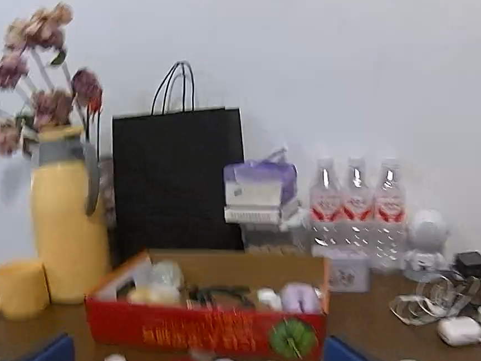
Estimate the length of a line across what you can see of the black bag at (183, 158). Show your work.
Real span ~ 26.0 cm
Opposite edges: (113, 161), (243, 156)
Span in the image = sqrt((243 - 113)**2 + (161 - 156)**2) = 130 px
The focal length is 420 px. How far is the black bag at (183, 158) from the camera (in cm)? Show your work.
Depth = focal length * real span / span in the image = 420 * 26.0 / 130 = 84.0 cm
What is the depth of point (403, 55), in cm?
66.5
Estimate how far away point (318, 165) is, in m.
0.769
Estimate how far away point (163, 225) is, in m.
0.805
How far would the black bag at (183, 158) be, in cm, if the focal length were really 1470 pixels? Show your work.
Depth = focal length * real span / span in the image = 1470 * 26.0 / 130 = 294.0 cm
